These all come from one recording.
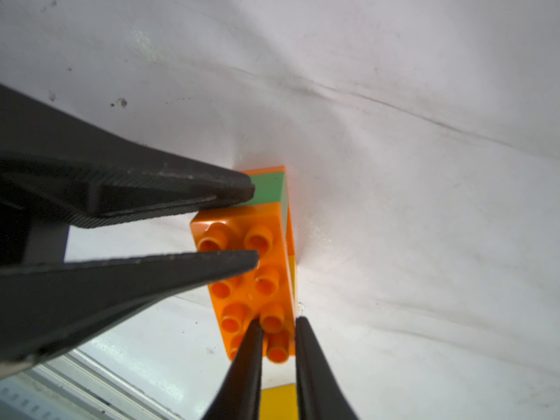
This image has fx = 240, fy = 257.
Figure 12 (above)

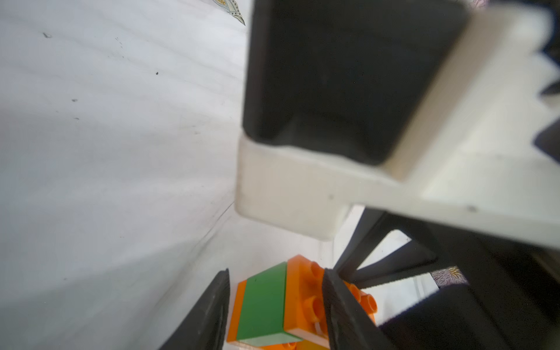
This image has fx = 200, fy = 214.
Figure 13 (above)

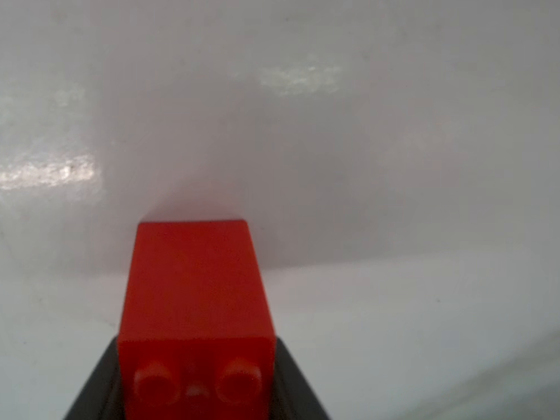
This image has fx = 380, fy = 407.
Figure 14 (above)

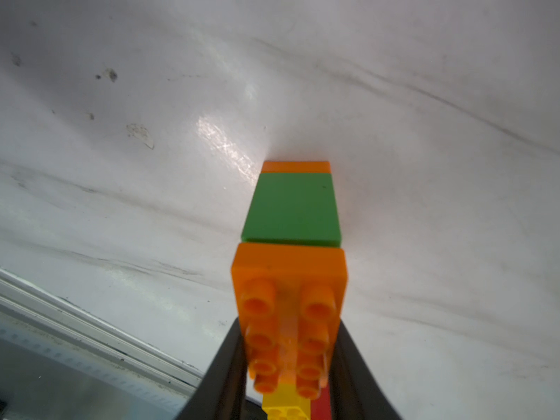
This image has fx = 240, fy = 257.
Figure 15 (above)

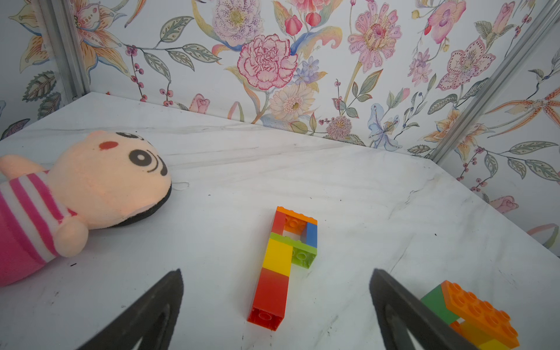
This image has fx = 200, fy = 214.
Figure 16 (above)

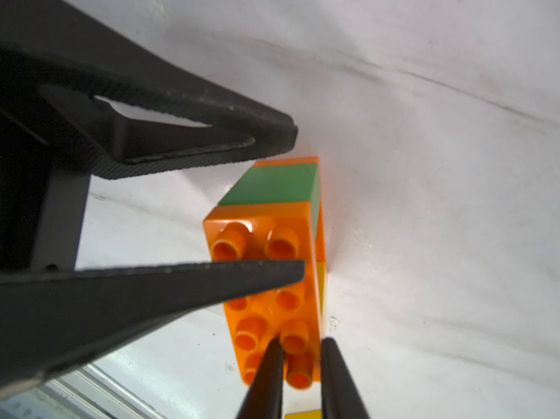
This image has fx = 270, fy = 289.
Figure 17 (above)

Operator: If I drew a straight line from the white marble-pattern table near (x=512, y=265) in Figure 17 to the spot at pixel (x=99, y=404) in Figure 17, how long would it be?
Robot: The distance is about 32.2 cm.
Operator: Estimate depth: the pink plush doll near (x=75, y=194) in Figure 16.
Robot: The pink plush doll near (x=75, y=194) in Figure 16 sits about 18.0 cm away.
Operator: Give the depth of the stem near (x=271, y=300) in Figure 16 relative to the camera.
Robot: I'd estimate 19.2 cm.
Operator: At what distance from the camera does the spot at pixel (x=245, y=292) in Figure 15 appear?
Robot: 6.7 cm from the camera.
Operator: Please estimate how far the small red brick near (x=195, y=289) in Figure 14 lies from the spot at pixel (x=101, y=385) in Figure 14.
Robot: It's about 2.6 cm.
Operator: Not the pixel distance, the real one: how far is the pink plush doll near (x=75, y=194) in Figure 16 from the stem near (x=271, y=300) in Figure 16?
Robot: About 20.6 cm apart.
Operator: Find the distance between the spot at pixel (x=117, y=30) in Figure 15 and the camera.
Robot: Roughly 8.6 cm from the viewpoint.
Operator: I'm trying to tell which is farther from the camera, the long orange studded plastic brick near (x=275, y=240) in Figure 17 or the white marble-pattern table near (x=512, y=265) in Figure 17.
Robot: The white marble-pattern table is more distant.
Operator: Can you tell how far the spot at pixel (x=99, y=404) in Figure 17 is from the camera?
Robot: I'd estimate 24.9 cm.
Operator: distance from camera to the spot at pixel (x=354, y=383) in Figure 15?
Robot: 6.4 cm from the camera.
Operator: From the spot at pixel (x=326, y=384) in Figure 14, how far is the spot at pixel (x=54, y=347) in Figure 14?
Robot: Around 9.9 cm, point to point.
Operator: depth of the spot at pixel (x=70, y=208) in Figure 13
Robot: The spot at pixel (x=70, y=208) in Figure 13 sits about 9.7 cm away.
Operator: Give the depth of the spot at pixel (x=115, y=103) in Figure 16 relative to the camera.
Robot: 44.4 cm or so.
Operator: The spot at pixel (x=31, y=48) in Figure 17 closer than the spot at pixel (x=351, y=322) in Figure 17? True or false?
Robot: True.
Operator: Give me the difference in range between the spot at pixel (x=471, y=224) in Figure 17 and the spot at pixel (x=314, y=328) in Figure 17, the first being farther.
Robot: The gap is 3.7 cm.
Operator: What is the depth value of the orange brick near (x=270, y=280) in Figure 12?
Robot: It's roughly 8.2 cm from the lens.
